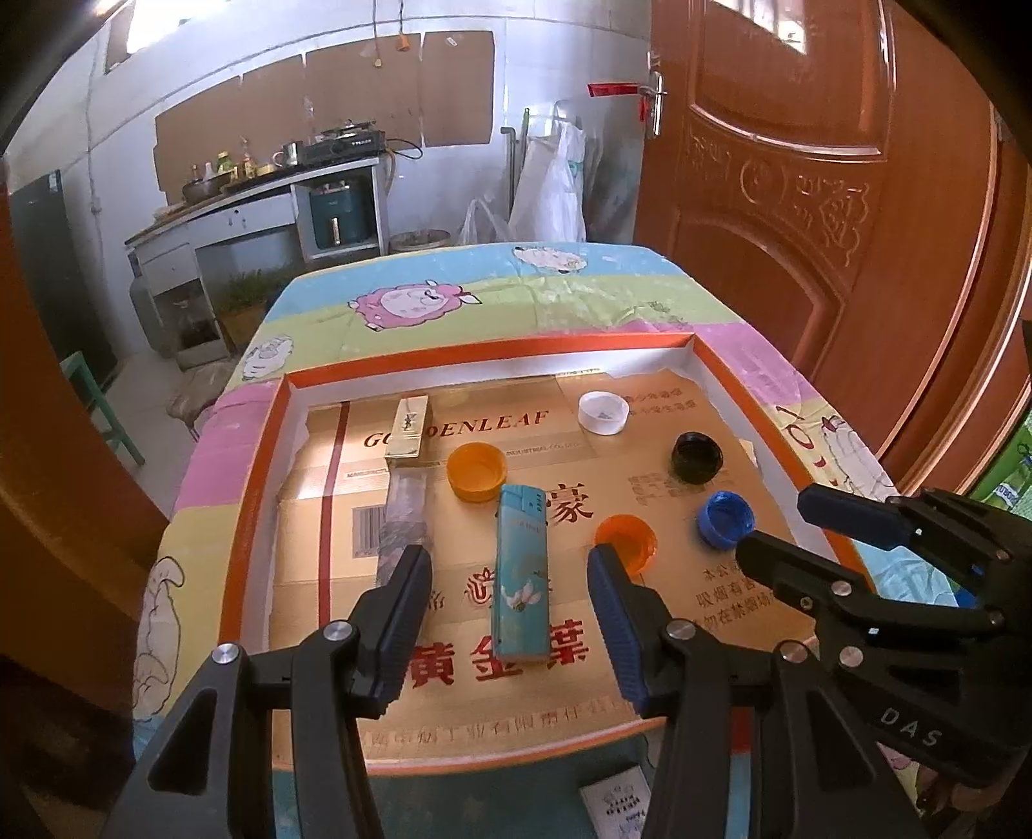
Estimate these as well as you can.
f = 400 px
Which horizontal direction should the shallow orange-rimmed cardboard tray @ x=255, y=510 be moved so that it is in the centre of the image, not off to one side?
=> Right
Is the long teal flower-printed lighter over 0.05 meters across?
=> No
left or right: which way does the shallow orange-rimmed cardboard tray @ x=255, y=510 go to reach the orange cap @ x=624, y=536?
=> Right
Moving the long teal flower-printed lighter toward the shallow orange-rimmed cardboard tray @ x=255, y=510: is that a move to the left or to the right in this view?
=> Left
